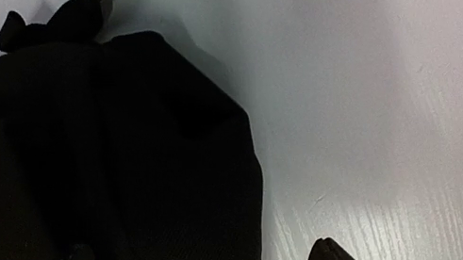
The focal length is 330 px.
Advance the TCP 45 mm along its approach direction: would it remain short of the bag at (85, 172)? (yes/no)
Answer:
Yes
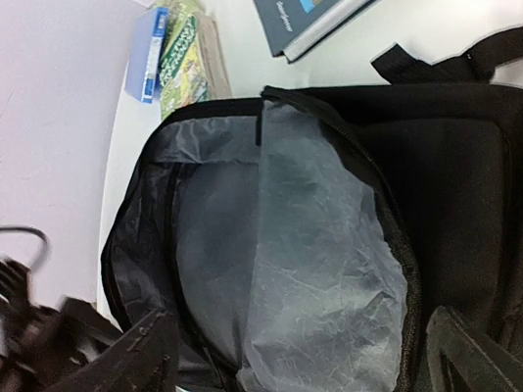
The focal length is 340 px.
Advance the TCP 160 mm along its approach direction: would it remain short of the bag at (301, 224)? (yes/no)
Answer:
No
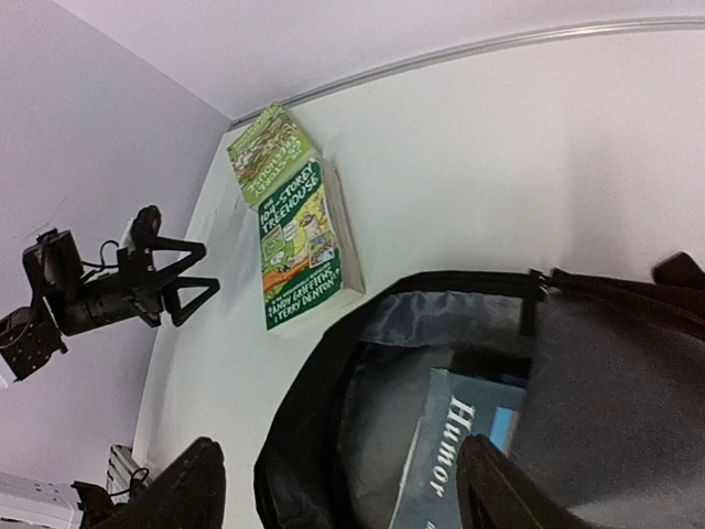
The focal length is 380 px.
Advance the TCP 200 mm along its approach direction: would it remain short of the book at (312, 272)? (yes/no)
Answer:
Yes
